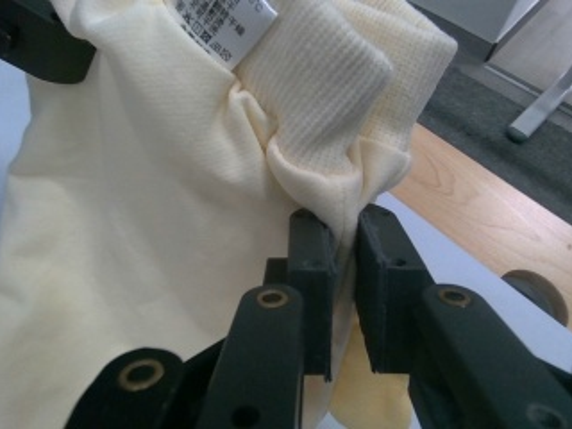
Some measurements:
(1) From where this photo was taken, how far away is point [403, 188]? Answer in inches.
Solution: 12.1 inches
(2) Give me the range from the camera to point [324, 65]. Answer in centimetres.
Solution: 8.4 centimetres
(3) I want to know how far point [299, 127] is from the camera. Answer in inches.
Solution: 3.6 inches
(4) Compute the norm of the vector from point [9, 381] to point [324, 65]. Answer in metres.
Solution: 0.201 metres
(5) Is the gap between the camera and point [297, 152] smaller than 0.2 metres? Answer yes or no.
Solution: Yes
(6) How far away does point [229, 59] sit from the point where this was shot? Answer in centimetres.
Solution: 9.1 centimetres
